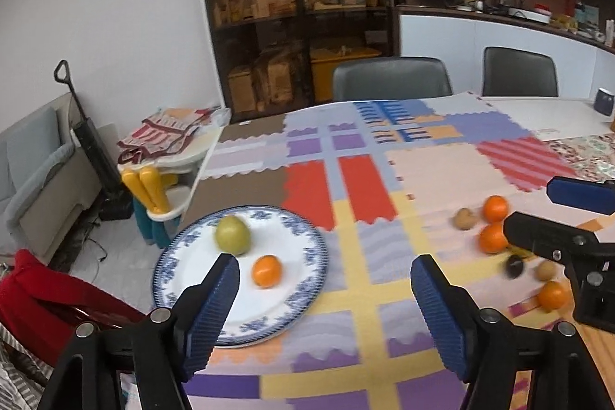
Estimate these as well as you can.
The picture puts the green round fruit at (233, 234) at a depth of 12.7 inches.
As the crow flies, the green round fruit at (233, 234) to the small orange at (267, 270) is 2.6 inches.
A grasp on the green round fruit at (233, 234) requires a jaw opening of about 1.9 inches.
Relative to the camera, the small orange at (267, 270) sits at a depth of 11.4 inches.
